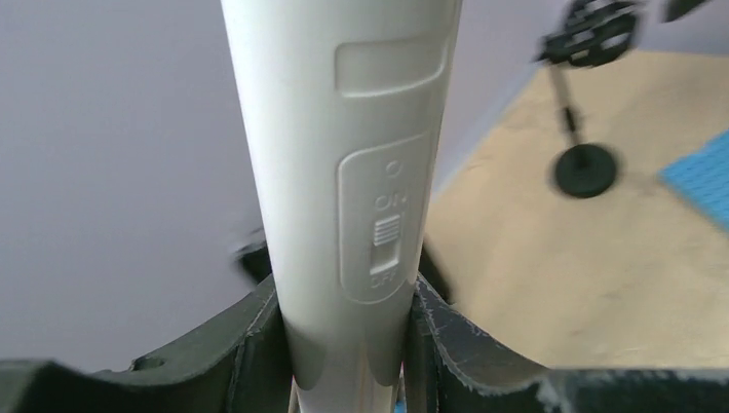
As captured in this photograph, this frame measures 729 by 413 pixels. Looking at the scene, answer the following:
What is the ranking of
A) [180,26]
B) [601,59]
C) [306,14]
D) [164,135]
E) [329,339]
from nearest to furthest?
[306,14] < [329,339] < [601,59] < [180,26] < [164,135]

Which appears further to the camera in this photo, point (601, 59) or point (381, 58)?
point (601, 59)

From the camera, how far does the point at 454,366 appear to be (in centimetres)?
6.8

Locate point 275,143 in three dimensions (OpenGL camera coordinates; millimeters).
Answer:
(-14, 10, -69)

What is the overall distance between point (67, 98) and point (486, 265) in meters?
0.637

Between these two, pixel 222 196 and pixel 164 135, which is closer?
pixel 164 135

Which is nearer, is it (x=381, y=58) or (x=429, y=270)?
(x=381, y=58)

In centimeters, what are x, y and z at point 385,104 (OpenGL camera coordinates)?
(0.3, 1.5, -6.4)

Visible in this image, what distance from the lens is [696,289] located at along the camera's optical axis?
556mm

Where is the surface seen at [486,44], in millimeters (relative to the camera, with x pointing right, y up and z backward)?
(244, 324, -871)

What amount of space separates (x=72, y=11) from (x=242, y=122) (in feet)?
0.781

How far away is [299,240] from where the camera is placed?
0.081 metres

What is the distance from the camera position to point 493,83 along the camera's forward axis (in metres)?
0.919

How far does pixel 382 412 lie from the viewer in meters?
0.125

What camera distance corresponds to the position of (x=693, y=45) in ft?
2.504

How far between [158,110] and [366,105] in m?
0.597

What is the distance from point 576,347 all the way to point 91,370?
686 mm

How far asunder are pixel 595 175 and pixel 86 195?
0.747 m

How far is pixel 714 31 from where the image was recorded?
722mm

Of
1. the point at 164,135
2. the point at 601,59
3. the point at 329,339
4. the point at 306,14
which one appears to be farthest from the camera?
the point at 164,135

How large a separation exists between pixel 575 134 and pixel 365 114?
0.692m

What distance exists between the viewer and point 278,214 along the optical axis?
0.261 feet

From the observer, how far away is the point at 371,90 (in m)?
0.062
